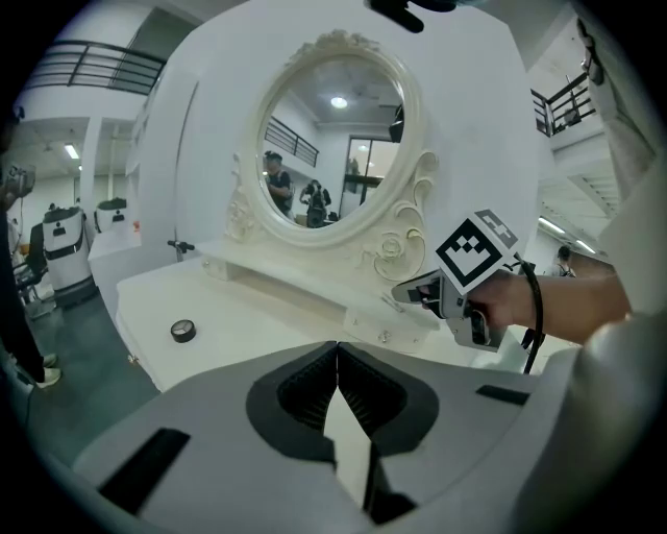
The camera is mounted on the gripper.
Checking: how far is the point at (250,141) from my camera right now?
approx. 16.4 in
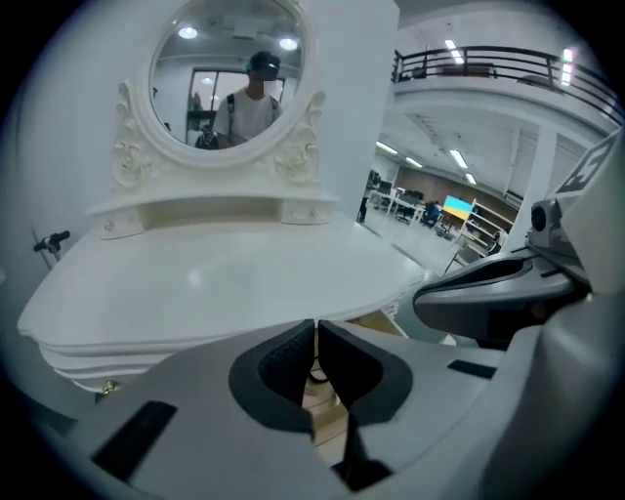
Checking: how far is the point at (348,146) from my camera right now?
approx. 20.6 in
